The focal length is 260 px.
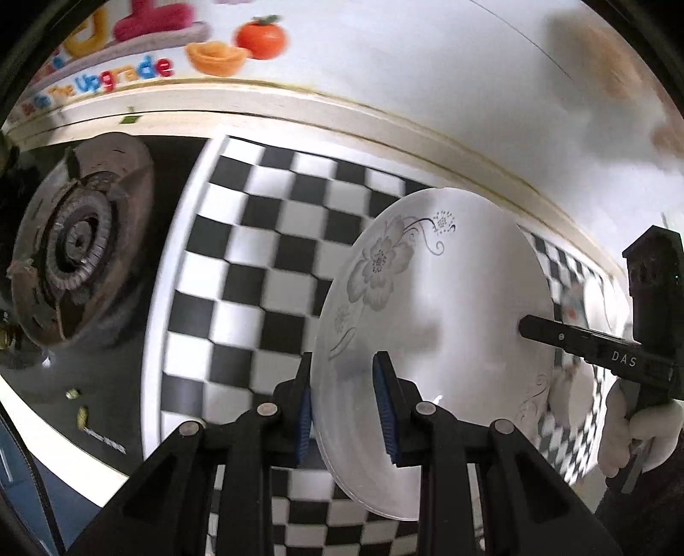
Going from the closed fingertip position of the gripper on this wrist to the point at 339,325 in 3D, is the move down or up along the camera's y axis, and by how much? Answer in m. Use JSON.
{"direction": "up", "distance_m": 0.020}

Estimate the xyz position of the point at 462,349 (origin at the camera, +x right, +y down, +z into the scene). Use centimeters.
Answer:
(7.1, 3.5, 14.1)

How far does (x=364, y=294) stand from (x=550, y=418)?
1.499 ft

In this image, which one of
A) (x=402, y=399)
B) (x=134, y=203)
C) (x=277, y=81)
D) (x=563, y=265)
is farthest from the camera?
(x=563, y=265)

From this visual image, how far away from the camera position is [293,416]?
74mm

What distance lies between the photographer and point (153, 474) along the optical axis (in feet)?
0.139

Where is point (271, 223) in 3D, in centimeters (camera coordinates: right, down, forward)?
(-7.4, -6.9, 26.0)

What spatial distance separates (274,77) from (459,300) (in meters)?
0.334

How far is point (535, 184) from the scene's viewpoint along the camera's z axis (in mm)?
338

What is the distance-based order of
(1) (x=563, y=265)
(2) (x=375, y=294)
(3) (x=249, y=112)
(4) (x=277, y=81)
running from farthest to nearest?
1. (1) (x=563, y=265)
2. (3) (x=249, y=112)
3. (4) (x=277, y=81)
4. (2) (x=375, y=294)

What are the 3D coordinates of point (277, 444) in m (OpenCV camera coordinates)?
(-0.019, 0.044, 0.064)

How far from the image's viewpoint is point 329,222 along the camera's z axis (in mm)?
275

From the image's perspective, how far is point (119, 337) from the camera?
189mm

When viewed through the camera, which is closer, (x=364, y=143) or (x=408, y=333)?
(x=408, y=333)

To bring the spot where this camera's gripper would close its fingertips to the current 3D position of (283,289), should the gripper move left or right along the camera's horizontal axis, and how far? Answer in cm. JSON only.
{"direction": "left", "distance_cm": 5.7}

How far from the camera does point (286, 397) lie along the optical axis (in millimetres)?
83

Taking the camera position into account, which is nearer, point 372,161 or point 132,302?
point 132,302

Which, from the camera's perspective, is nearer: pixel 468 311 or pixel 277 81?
pixel 468 311

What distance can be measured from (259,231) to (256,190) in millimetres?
51

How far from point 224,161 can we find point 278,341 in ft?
0.703

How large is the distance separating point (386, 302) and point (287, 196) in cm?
19.8

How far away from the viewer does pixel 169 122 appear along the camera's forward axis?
9.92 inches

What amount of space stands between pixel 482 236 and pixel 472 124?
10.20 inches

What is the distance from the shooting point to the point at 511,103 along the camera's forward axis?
21.3 centimetres

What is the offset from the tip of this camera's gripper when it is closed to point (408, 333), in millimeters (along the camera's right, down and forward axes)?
(34, -12, 1)

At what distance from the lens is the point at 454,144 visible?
1.023ft

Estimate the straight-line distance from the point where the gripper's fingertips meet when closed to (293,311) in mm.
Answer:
127
